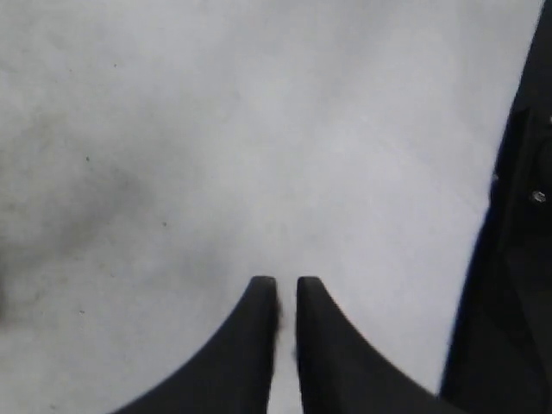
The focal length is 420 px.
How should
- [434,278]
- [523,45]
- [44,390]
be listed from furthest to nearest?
[523,45], [434,278], [44,390]

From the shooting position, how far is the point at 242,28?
23.5 centimetres

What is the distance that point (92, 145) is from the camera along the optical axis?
19.2 centimetres

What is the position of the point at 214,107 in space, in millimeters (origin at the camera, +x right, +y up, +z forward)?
(-32, 42, 218)

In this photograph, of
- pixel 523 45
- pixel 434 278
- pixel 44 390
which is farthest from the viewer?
pixel 523 45

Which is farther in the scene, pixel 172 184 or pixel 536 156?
pixel 536 156

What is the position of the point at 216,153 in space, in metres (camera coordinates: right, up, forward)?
(-0.030, 0.017, 0.212)

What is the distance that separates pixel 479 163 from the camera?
10.77 inches

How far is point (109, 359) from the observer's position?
0.17 meters

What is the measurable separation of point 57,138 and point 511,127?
0.28m

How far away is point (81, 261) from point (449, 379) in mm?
195

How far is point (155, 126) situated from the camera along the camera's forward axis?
0.20m

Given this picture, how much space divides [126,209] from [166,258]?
2.8cm

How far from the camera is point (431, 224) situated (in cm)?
24.8

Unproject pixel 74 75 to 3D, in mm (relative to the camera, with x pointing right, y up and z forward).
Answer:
(-92, 52, 196)

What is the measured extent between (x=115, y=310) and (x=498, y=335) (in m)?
0.21

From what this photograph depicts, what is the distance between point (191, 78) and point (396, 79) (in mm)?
128

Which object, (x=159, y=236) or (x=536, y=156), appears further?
(x=536, y=156)

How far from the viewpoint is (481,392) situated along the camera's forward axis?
0.773 feet

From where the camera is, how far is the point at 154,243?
7.53 inches

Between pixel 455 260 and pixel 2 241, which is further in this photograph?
pixel 455 260

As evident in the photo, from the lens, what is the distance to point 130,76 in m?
0.21
